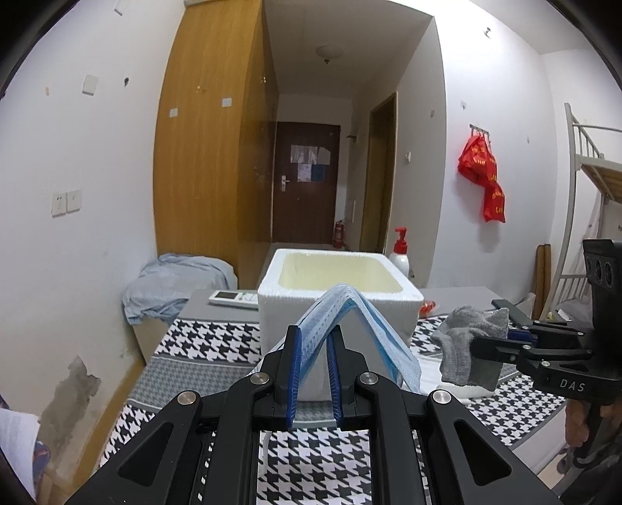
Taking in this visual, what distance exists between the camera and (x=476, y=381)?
6.09 inches

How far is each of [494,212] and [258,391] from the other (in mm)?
1809

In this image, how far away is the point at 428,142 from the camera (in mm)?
1384

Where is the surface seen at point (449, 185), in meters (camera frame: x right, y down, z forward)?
(0.877, -0.545, 1.277)

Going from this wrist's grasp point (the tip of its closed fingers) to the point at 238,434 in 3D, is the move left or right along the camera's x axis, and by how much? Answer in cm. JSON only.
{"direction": "left", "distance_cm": 2.0}

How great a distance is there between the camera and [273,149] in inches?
129.35

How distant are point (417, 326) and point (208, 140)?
4.637ft

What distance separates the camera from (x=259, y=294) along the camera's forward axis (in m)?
0.230

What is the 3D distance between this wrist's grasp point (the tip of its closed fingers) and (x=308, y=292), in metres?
0.111

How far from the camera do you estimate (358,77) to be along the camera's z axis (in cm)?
236.0

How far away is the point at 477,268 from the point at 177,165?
7.193 feet

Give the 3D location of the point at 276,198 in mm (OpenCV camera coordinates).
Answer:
(-581, -1176, 3753)

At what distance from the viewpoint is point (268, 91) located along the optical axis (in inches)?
78.95

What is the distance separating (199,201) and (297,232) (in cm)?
272.8

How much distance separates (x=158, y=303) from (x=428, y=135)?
6.479 ft

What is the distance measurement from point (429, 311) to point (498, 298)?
34.5cm

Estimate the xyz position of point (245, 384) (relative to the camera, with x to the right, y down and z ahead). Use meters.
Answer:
(-0.023, 0.040, 0.075)

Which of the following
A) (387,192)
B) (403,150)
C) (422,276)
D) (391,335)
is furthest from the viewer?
(387,192)

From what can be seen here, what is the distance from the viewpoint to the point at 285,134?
3.389 metres

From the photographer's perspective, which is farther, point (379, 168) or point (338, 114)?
point (338, 114)

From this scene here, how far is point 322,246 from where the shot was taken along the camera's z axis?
3908 mm

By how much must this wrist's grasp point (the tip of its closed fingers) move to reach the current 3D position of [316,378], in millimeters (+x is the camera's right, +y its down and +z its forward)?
(5, 95, 136)

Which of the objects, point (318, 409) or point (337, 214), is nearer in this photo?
point (318, 409)

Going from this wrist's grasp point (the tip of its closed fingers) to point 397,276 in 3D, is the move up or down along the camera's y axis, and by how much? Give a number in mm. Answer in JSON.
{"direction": "up", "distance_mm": 26}

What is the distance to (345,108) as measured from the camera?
3.293 meters

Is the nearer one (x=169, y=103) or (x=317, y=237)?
(x=169, y=103)

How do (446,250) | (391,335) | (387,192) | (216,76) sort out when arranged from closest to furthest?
(391,335) < (216,76) < (446,250) < (387,192)
